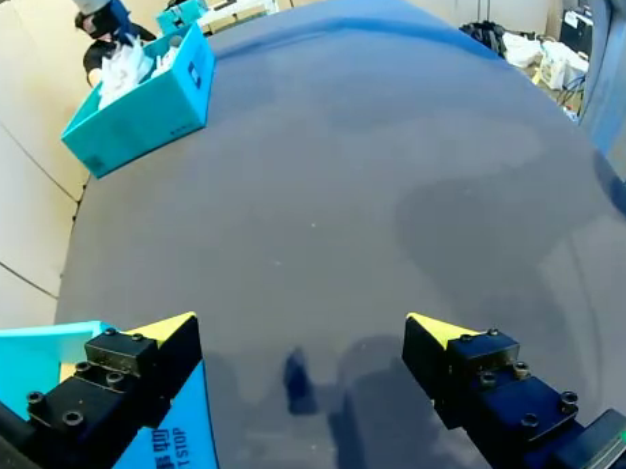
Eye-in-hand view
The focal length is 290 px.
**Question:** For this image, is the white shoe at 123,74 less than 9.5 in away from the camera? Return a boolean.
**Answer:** false

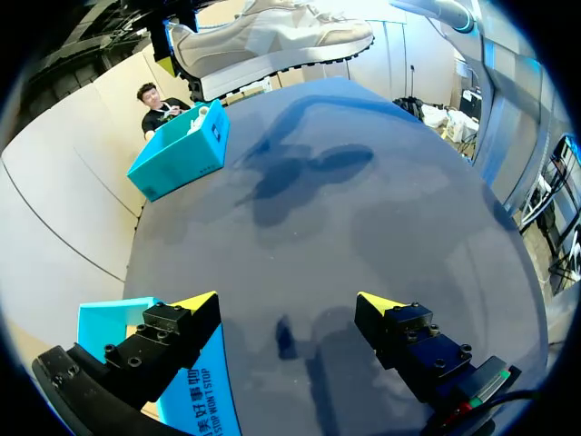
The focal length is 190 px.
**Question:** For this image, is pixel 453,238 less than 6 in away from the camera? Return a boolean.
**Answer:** false

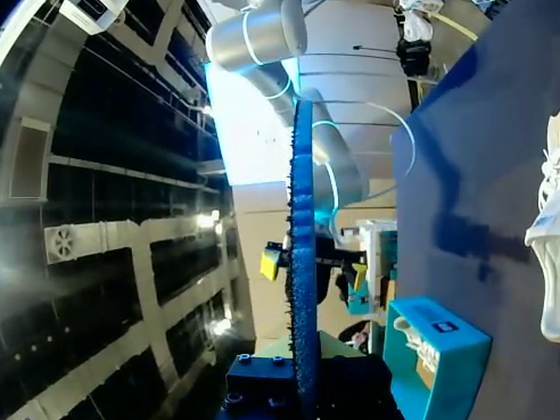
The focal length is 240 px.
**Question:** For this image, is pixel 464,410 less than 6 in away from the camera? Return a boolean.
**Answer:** false

